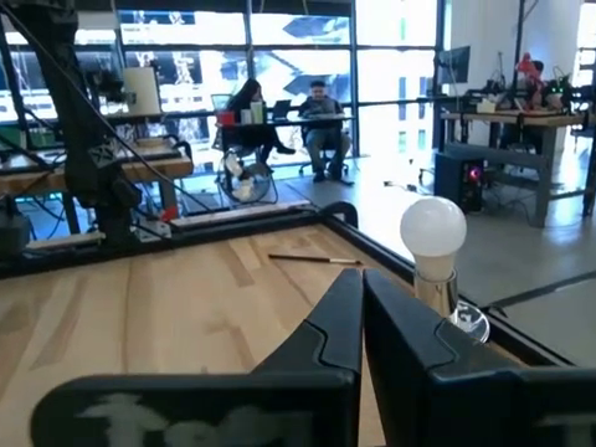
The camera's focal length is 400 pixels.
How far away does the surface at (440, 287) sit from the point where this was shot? about 0.365 m
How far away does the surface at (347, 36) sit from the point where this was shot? about 4.784 m
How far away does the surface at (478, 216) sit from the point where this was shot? about 3.304 m
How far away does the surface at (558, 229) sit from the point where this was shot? about 2.898 m
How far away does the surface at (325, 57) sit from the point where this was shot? about 4.791 m
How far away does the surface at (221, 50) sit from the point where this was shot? about 4.529 m
